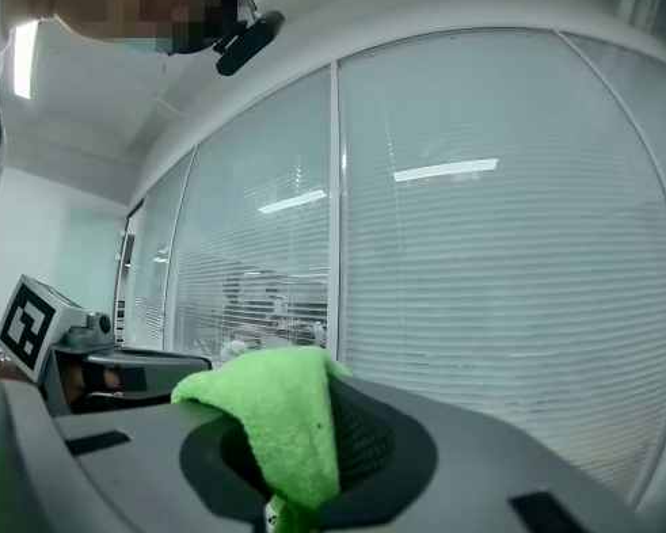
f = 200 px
The camera is separated from point (323, 315) by twenty-two inches.
Relative to the camera, point (204, 240) sits at a depth of thirty-five inches.
The vector from point (288, 313) to point (396, 105) has a length of thirty inches.
The depth at point (288, 313) is twenty-five inches.
Seen from the camera, point (404, 342) lies at a depth of nineteen inches.
Point (407, 313) appears at a camera distance of nineteen inches.
